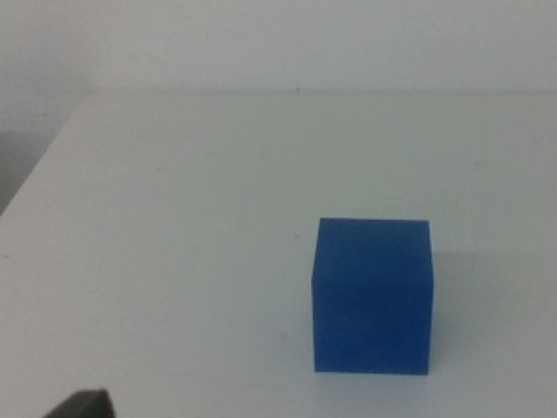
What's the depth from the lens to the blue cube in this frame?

0.328 m

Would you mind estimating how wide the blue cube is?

0.049 m

